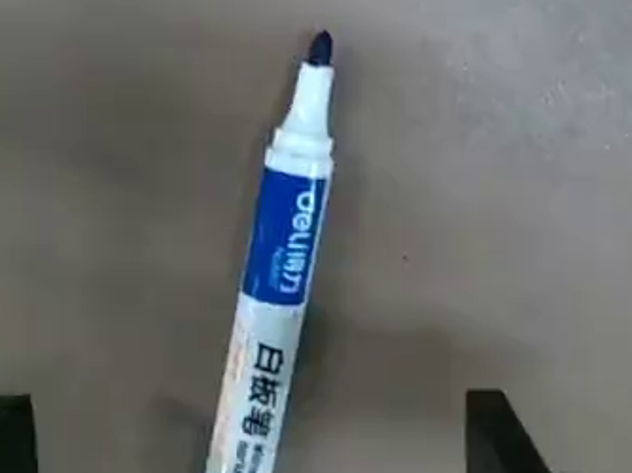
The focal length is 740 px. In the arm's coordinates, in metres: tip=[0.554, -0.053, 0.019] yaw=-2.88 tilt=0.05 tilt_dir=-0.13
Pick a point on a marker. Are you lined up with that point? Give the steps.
Marker: at (267, 318)
Spot straight below the gripper: (259, 389)
Error right in the image: about 0.002 m
Error up in the image: about 0.016 m
Image right, in the arm's axes = (cos(yaw), sin(yaw)) = (cos(-2.88), sin(-2.88)) = (-0.966, -0.259)
Image up, in the arm's axes = (-sin(yaw), cos(yaw)) = (0.259, -0.966)
Move = error right * image right + error up * image up = 0.002 * (-0.966, -0.259) + 0.016 * (0.259, -0.966) = (0.002, -0.016) m
Goal = tip + move = (0.554, -0.053) + (0.002, -0.016) = (0.556, -0.069) m
Distance to move = sqrt(0.002^2 + (-0.016)^2) = 0.016 m
Lined up (within 0.02 m)? 0.016 < 0.02, so yes
